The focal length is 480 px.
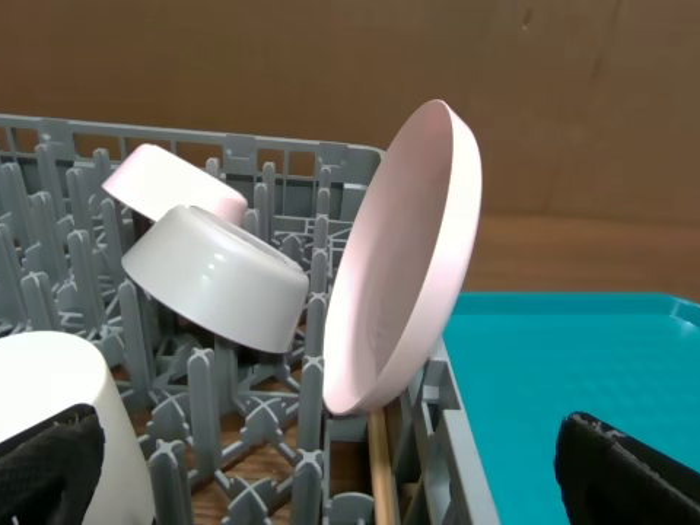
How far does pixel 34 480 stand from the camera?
2.83 inches

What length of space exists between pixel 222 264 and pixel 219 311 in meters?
0.03

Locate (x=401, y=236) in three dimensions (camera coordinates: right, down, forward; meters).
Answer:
(0.034, -0.017, 0.320)

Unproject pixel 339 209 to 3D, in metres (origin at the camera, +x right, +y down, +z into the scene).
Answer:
(-0.013, -0.058, 0.518)

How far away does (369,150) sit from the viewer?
0.48 metres

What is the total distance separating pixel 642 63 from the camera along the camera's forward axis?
55.4 cm

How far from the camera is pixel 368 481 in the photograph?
0.864 ft

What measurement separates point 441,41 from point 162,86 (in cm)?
31.8

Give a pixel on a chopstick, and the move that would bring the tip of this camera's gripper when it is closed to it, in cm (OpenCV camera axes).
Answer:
(378, 470), offset (1.9, 7.3, 14.9)

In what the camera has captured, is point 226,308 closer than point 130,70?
Yes

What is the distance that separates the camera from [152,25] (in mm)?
498

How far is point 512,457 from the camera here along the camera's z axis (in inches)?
11.63

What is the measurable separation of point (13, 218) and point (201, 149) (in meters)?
0.19

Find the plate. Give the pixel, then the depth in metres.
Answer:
(397,263), 0.315 metres

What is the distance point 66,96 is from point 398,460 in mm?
543

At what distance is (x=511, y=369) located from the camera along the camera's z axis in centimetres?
36.5

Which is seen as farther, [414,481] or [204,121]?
[204,121]

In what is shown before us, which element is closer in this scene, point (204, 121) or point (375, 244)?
point (375, 244)

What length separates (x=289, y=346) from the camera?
0.29 metres
